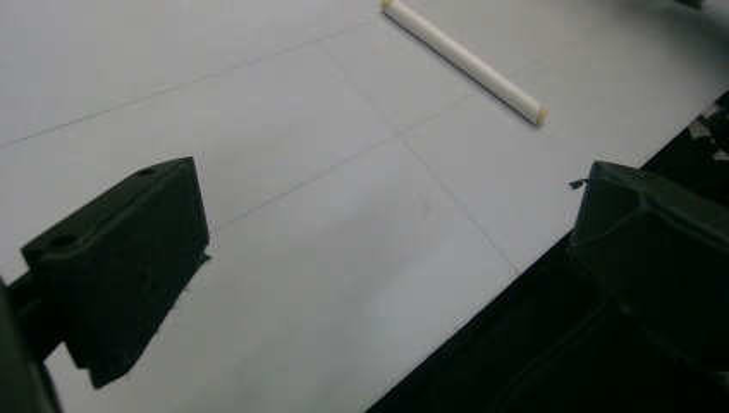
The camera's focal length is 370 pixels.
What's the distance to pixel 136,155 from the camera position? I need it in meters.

about 0.192 meters

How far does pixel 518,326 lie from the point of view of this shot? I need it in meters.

about 0.196 meters

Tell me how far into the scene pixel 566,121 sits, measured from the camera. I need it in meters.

about 0.271 meters

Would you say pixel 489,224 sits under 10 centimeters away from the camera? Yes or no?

no

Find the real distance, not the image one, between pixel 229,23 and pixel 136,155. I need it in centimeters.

about 11.6 centimeters

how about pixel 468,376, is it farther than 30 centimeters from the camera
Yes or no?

no

